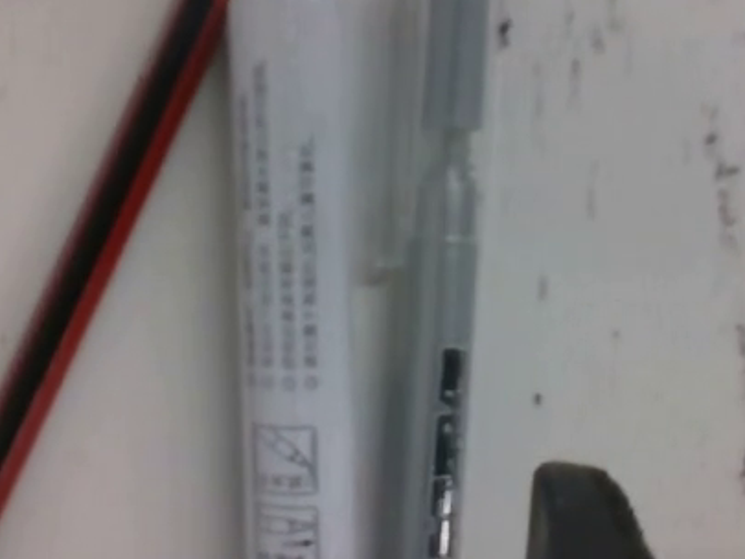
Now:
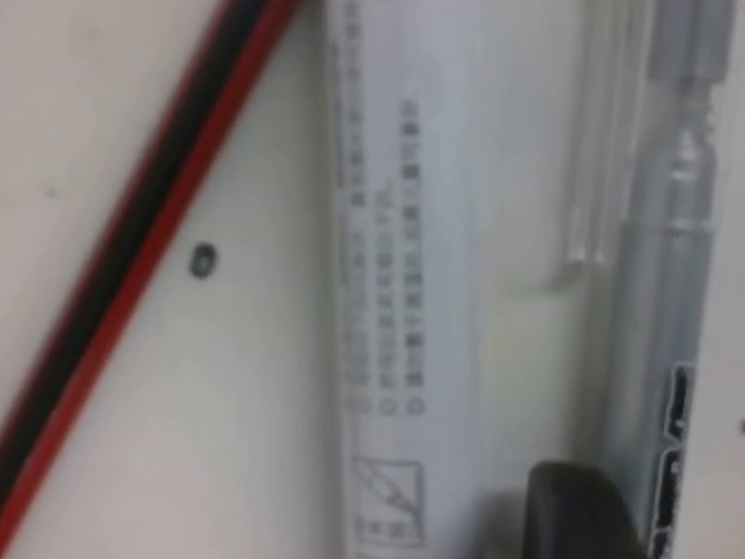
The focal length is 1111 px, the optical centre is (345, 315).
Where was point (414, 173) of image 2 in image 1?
[310, 200]
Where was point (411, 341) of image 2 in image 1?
[307, 331]
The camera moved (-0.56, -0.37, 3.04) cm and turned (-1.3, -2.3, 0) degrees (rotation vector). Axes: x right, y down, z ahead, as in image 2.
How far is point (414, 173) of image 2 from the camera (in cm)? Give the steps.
Same point in image 1: (310, 200)
Lens distortion: small
With the camera's turn undone = (310, 200) rotated by (1.3, 2.3, 0) degrees = (355, 175)
Disparity in x = 355 - 414 = -59 px
Pixels from centre = 355 - 345 = 10 px
Depth = (focal length * move right - pixels from centre * move ahead) / disparity = (1111 * (-0.56) - 10 * 3.04) / (-59) = (-622.16 - 30.4) / (-59) = -652.56 / (-59) = 11.1 cm
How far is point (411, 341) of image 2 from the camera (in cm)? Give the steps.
Same point in image 1: (307, 331)
Lens distortion: small
With the camera's turn undone = (307, 331) rotated by (1.3, 2.3, 0) degrees = (352, 306)
Disparity in x = 352 - 411 = -59 px
Pixels from centre = 352 - 345 = 7 px
Depth = (focal length * move right - pixels from centre * move ahead) / disparity = (1111 * (-0.56) - 7 * 3.04) / (-59) = (-622.16 - 21.28) / (-59) = -643.44 / (-59) = 10.9 cm
